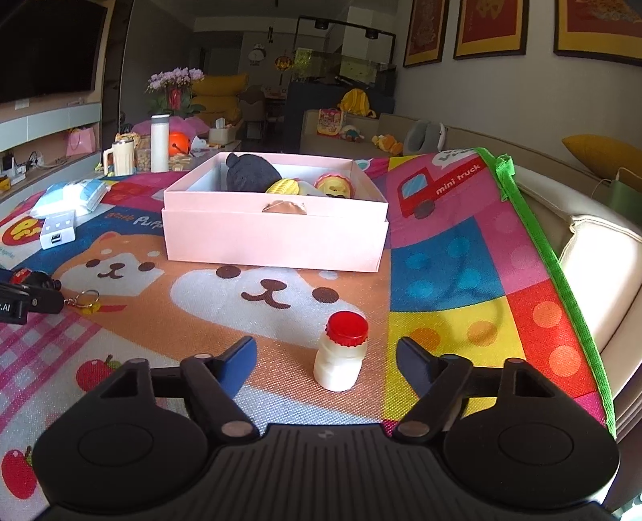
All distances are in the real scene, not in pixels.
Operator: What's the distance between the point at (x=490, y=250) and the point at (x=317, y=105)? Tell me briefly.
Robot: About 257.9 centimetres.
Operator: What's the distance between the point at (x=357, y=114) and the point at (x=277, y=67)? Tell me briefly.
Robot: About 388.2 centimetres.
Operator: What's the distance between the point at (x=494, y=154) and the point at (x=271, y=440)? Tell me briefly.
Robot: About 131.1 centimetres.
